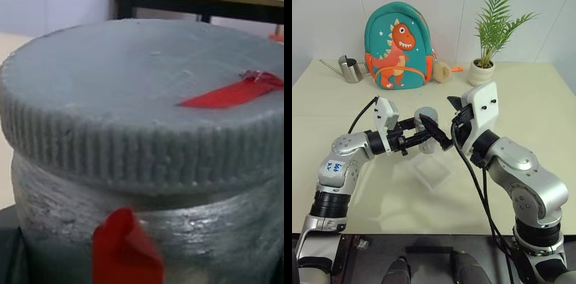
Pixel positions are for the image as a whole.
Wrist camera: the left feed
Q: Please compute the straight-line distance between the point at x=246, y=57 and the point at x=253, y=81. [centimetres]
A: 1.1 centimeters.
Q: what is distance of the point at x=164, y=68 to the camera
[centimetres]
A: 7.4 centimeters.
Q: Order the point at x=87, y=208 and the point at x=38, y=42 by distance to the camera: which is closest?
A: The point at x=87, y=208.
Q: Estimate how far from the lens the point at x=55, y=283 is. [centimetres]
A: 7.0 centimeters.
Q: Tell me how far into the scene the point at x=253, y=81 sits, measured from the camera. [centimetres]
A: 6.9 centimeters.
